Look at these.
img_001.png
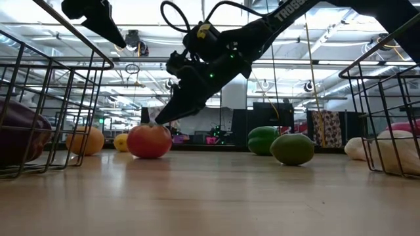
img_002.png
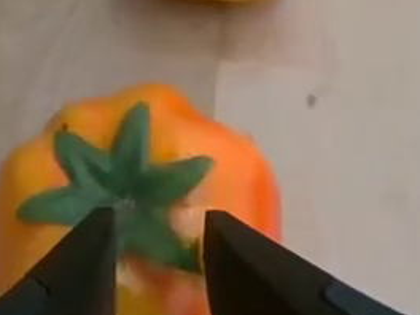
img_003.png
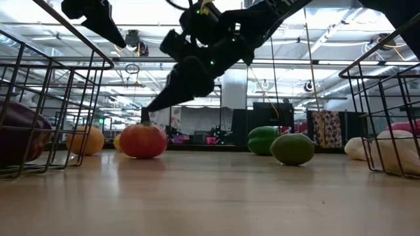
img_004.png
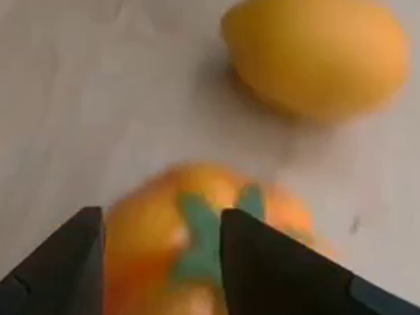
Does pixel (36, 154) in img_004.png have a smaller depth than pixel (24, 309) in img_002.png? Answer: No
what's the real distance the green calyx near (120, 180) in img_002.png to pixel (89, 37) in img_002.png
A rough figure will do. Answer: Approx. 113 millimeters
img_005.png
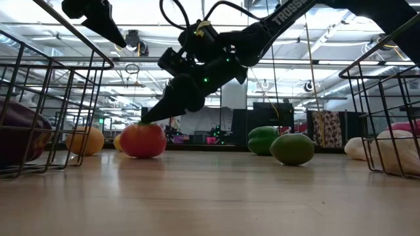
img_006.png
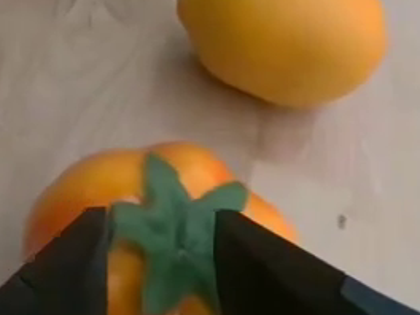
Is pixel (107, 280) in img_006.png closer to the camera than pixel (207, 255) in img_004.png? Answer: Yes
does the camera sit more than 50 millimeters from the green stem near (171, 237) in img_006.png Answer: Yes
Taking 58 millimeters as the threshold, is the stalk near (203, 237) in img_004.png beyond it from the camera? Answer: Yes
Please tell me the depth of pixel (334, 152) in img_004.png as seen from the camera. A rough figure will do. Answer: Approx. 254 millimeters
